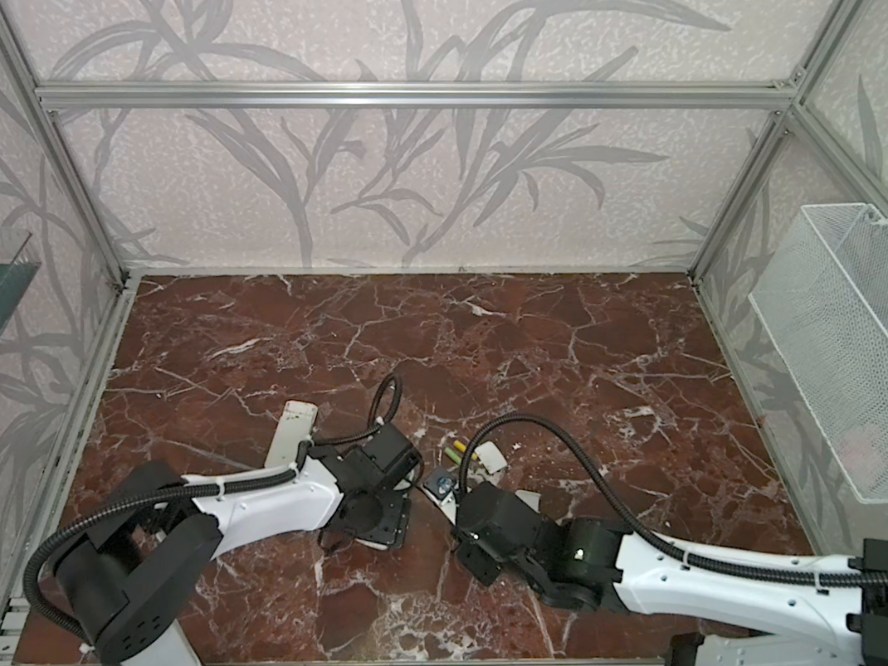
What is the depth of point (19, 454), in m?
0.969
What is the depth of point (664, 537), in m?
0.551
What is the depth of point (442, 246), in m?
1.254
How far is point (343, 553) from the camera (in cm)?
88.5
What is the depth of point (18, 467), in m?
0.965
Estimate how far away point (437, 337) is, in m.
1.143
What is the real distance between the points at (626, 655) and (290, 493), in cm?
54.2
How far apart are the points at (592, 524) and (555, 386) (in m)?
0.490
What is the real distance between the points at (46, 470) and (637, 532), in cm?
92.3
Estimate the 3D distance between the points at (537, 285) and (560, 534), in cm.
68.5
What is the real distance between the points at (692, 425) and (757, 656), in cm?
48.2
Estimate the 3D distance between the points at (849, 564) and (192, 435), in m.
0.867
